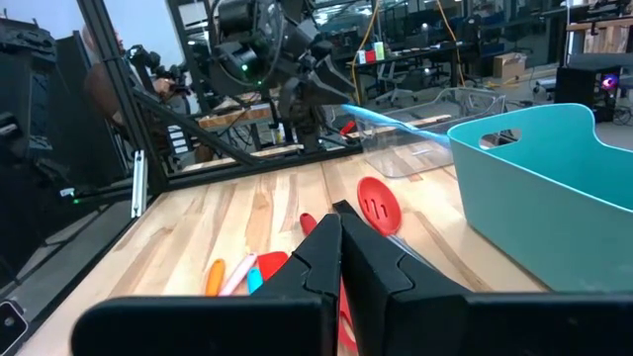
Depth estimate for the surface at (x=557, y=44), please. Maybe 4.01 m.
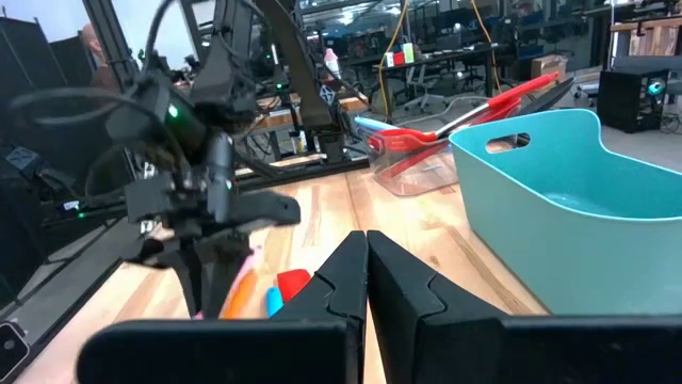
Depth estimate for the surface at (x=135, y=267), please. Maybe 0.51 m.
